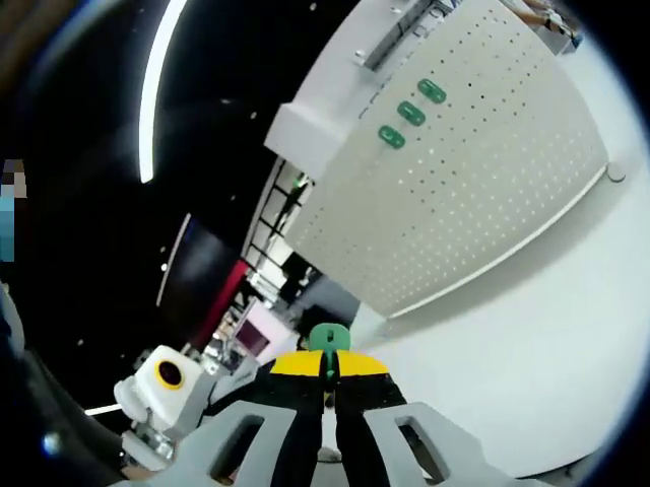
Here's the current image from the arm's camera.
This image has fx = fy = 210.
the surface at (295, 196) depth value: 162.4 inches
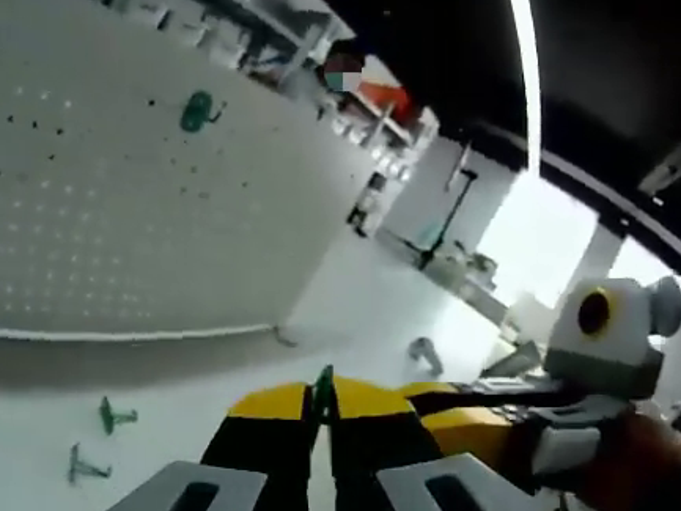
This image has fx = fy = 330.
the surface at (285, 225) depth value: 19.4 inches
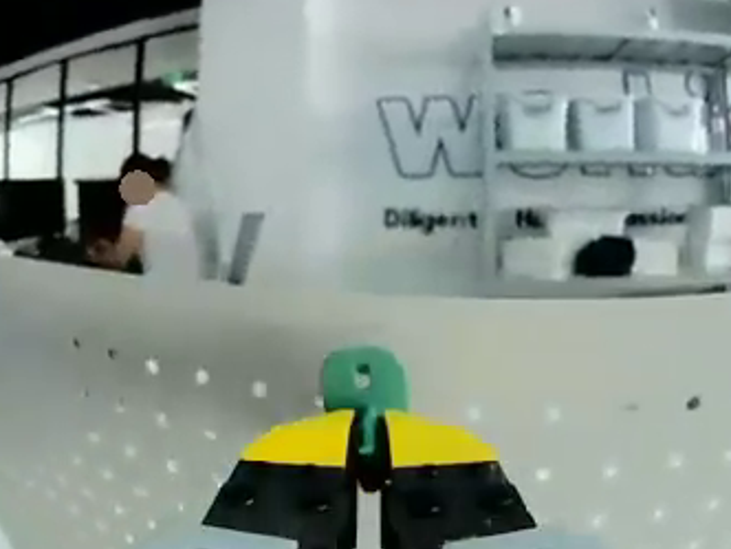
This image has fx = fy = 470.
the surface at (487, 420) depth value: 5.8 inches
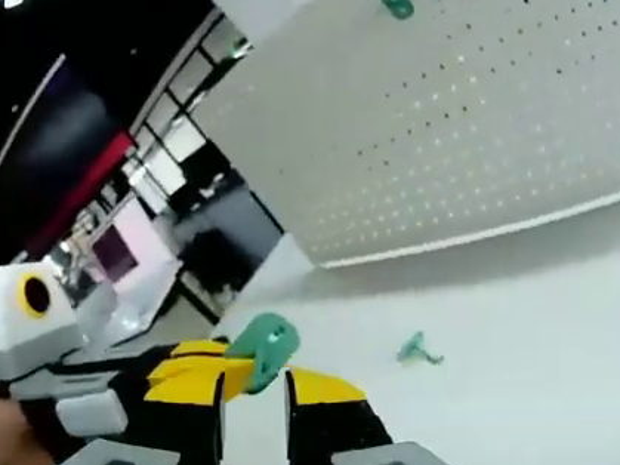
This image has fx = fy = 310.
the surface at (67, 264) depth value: 147.2 inches
